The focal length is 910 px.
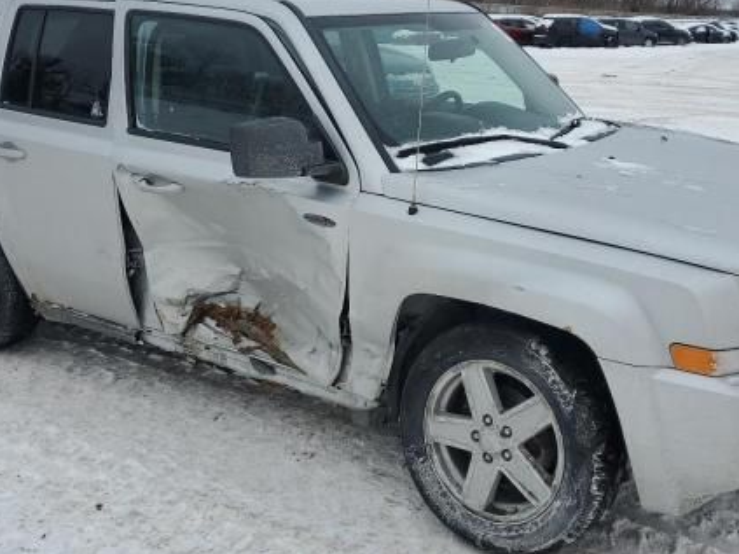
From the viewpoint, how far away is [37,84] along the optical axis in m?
4.32

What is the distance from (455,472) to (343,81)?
1500 millimetres

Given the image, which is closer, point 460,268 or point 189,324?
point 460,268

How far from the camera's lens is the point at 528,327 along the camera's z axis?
301cm

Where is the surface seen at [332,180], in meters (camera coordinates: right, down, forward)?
(-0.13, -0.35, 3.31)

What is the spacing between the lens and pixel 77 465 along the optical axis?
149 inches

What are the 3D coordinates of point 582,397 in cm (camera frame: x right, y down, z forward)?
(68, 38, 289)

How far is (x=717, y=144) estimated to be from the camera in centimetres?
414

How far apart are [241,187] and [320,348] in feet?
2.24

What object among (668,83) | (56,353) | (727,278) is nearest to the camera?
(727,278)

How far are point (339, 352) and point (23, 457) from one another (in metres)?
1.46

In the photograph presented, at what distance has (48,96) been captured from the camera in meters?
4.27

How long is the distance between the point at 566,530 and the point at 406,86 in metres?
1.79

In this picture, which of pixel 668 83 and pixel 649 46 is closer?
pixel 668 83

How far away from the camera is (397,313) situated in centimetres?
323

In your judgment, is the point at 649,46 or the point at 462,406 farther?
the point at 649,46

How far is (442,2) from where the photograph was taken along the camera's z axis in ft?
14.7

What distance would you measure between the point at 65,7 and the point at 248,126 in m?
1.65

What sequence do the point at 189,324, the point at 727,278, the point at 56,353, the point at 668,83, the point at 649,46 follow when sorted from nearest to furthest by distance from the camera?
1. the point at 727,278
2. the point at 189,324
3. the point at 56,353
4. the point at 668,83
5. the point at 649,46

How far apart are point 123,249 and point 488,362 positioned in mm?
1781

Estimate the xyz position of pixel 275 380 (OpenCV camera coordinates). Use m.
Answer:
(-0.38, 0.41, 3.70)

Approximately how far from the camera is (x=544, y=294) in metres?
2.82

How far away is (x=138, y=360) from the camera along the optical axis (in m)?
4.79
